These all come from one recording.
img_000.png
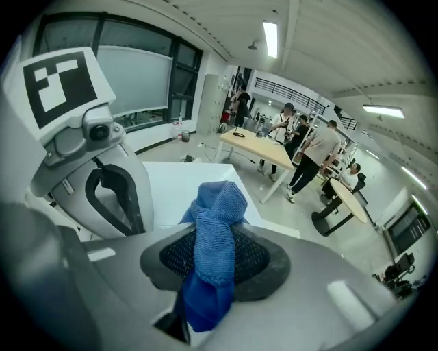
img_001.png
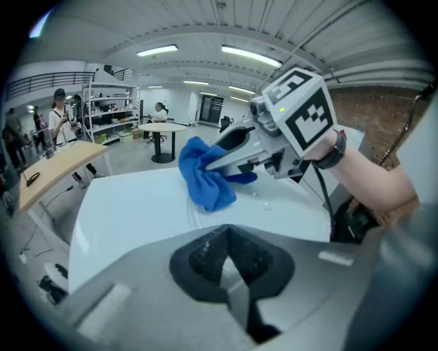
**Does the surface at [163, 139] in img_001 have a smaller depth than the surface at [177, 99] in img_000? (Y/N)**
N.

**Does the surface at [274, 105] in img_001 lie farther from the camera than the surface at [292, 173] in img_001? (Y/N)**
N.

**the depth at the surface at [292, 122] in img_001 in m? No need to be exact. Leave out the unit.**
0.1

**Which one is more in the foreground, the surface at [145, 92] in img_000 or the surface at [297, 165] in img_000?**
surface at [145, 92] in img_000

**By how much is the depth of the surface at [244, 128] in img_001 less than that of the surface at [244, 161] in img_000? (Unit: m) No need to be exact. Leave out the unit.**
2.2

